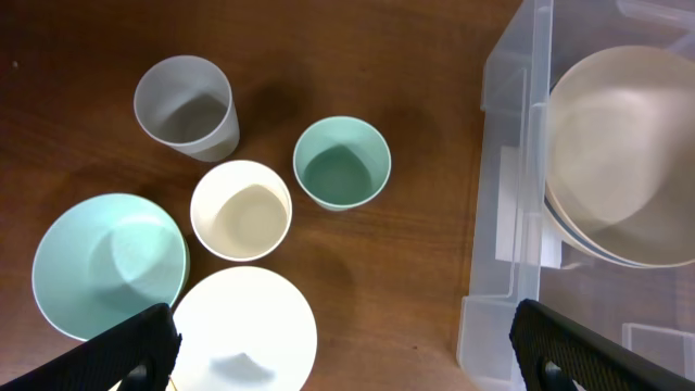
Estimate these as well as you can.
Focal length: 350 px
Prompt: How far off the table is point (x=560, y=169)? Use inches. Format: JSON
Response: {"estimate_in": 1.1}

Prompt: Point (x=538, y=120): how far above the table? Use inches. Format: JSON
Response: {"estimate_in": 5.5}

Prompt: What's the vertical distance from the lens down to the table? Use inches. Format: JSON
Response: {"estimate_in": 14.1}

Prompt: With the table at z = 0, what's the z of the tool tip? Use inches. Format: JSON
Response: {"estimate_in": 10.1}

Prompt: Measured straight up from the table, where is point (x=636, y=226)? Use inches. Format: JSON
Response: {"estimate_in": 1.3}

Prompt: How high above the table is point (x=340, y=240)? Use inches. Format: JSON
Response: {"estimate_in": 0.0}

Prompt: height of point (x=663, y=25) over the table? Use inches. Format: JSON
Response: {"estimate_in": 3.5}

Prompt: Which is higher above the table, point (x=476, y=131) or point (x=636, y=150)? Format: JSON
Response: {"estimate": "point (x=636, y=150)"}

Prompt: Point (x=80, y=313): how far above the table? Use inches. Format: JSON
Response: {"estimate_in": 1.0}

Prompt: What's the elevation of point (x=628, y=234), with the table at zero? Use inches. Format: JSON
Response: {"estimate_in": 1.3}

